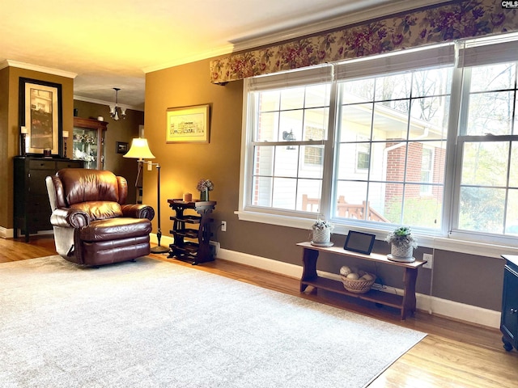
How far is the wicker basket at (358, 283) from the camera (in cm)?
308.4
